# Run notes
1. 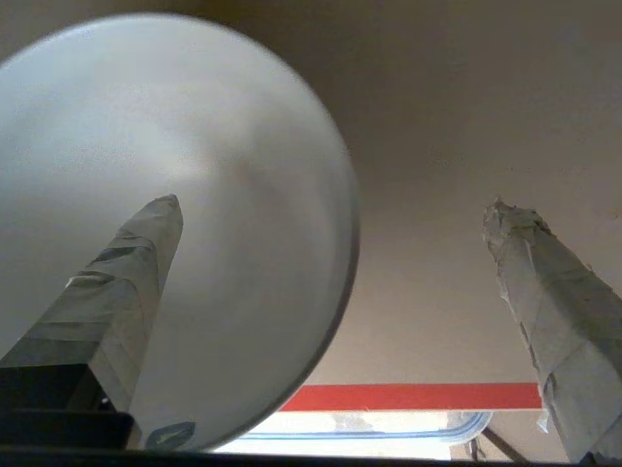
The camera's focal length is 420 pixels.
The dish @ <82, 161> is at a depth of 14.3 centimetres.
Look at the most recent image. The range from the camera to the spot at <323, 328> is 10.9 centimetres.
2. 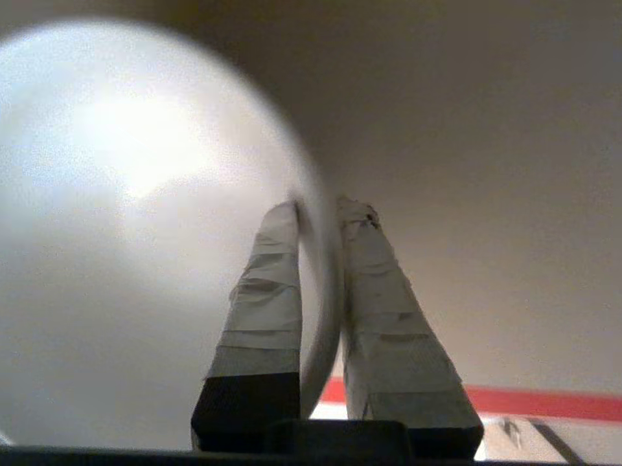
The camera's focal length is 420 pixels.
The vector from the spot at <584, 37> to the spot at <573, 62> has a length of 0.9 centimetres.
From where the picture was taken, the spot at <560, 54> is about 15.8 centimetres away.
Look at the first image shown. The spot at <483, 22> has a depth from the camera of 18.6 centimetres.
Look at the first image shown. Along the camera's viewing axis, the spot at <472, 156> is 17.7 centimetres out.
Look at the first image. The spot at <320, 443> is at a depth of 33.8 centimetres.
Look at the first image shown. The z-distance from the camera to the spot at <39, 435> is 5.8 centimetres.
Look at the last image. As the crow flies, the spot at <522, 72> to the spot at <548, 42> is 1.3 centimetres.
